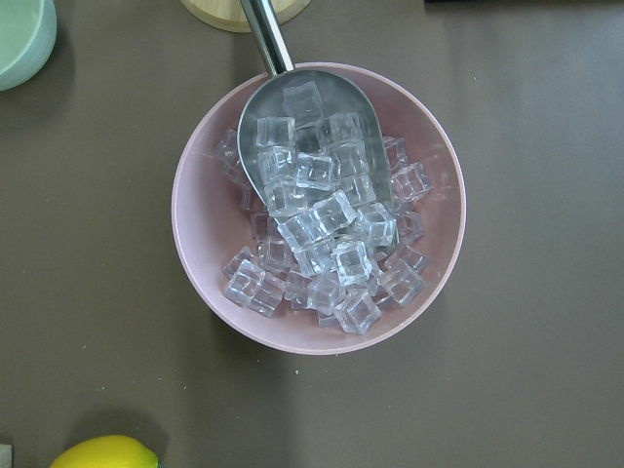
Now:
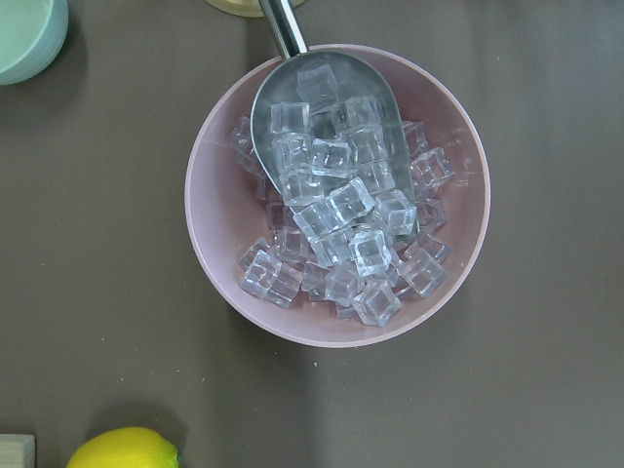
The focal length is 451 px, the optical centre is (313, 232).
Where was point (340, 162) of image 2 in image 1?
[324, 175]
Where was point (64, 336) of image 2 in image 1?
[45, 344]
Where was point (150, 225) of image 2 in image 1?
[135, 234]
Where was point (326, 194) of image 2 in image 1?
[309, 206]
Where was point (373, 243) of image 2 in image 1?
[355, 253]
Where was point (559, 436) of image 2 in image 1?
[531, 441]
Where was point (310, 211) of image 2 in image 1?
[294, 221]
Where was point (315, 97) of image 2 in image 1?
[300, 113]
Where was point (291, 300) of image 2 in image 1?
[274, 309]
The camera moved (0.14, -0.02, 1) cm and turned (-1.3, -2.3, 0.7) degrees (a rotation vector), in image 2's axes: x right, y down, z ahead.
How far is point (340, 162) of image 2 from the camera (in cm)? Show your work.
Match in image 1: (324, 175)
Lens distortion: small
Corrected for the turn = (324, 175) rotated by (1.3, 2.3, -0.7) degrees = (341, 164)
Disparity in y = 164 − 162 = 2 px, too small to triangulate
Depth ≈ 30.5 cm
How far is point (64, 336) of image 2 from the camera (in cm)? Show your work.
Match in image 1: (45, 344)
Lens distortion: small
Corrected for the turn = (45, 344) rotated by (1.3, 2.3, -0.7) degrees = (72, 334)
Disparity in x = 72 − 64 = 8 px, too small to triangulate
Depth ≈ 40.3 cm
